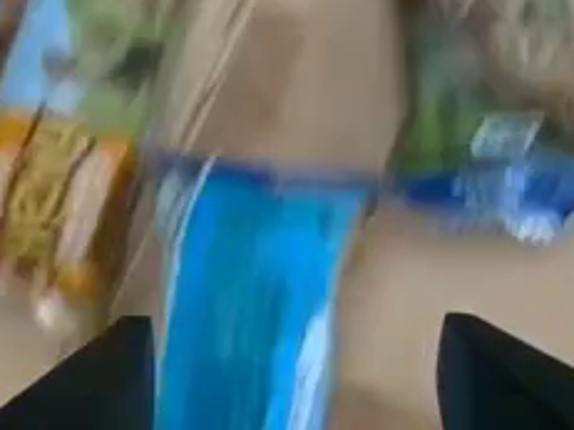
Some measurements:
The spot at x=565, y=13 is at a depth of 14 cm.
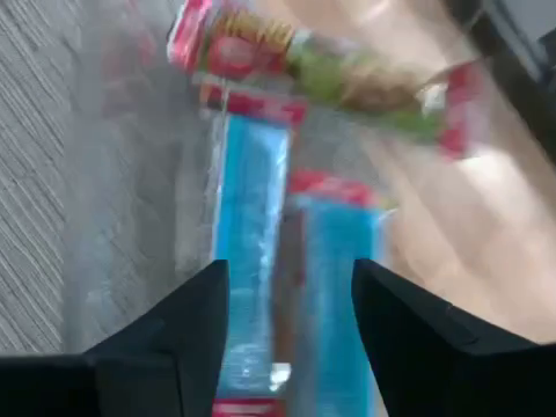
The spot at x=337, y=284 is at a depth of 13 cm.
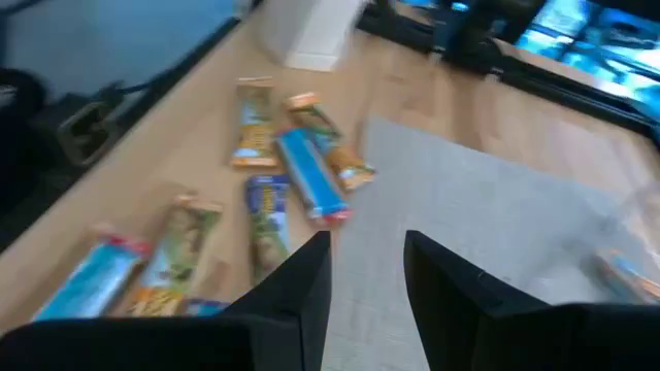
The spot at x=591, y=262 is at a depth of 36 cm.
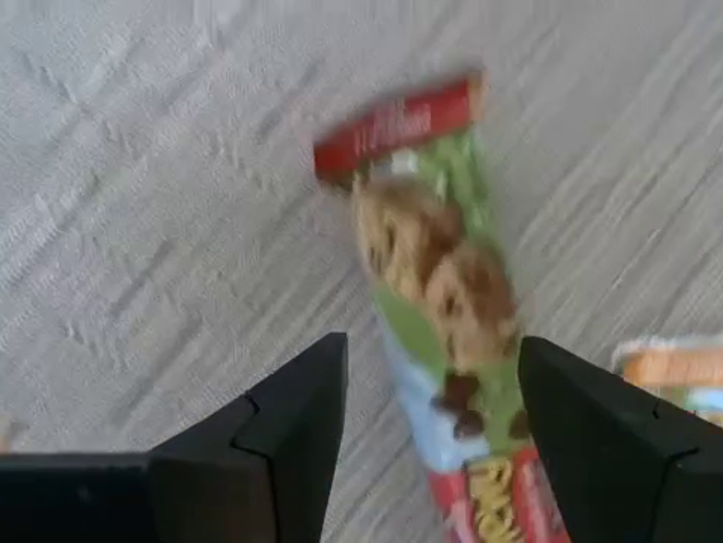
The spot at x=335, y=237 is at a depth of 15 cm.
